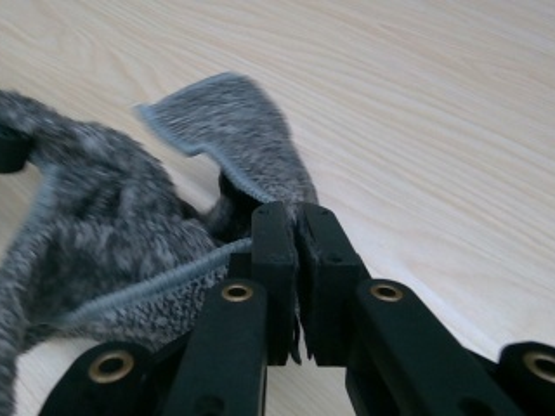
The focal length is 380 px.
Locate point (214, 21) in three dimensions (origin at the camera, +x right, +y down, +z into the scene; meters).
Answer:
(-0.054, -0.160, 0.320)

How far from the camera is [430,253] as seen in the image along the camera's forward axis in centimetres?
20.8

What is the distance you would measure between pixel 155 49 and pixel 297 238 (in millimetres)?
263

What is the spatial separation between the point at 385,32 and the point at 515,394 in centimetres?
32.2

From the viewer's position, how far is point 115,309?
0.363 feet

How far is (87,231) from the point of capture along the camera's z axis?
131 mm

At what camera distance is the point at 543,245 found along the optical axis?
0.215 meters

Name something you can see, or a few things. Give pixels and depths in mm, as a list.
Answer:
- cloth (106, 234): 139 mm

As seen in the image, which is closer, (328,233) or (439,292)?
(328,233)

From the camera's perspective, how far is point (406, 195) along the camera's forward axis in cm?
22.9

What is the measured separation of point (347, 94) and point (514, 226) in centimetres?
13.7

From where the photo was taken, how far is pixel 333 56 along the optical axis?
0.986ft

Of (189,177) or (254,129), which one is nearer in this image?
(254,129)

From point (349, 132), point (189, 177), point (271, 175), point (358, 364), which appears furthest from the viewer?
point (349, 132)

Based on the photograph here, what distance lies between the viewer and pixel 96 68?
11.08 inches

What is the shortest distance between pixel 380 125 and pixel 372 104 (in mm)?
21

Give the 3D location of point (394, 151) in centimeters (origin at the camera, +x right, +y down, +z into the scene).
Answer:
(7.5, -3.7, 24.8)

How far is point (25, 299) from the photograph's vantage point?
9.0cm
